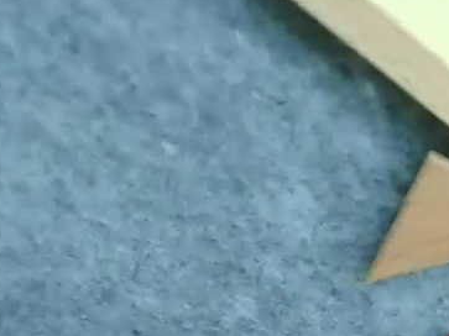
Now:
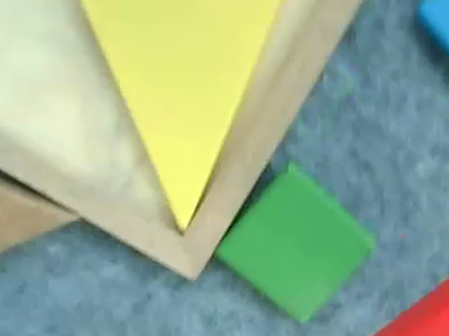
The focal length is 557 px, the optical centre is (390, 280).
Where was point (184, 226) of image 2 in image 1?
out of view
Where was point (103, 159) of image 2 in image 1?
out of view
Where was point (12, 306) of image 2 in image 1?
[435, 323]
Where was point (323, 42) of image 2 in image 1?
out of view
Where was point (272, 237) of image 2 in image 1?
out of view
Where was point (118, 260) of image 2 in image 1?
out of view
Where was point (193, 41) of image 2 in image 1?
out of view
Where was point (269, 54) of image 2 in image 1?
out of view
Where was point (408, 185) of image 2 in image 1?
out of view
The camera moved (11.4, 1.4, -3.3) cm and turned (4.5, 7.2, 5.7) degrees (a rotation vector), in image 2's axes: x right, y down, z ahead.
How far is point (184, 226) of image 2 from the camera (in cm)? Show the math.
Match in image 1: out of view, so can't triangulate
Depth by eye ≈ 16.8 cm
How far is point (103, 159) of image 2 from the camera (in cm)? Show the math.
Match in image 1: out of view, so can't triangulate
Depth by eye ≈ 16.1 cm
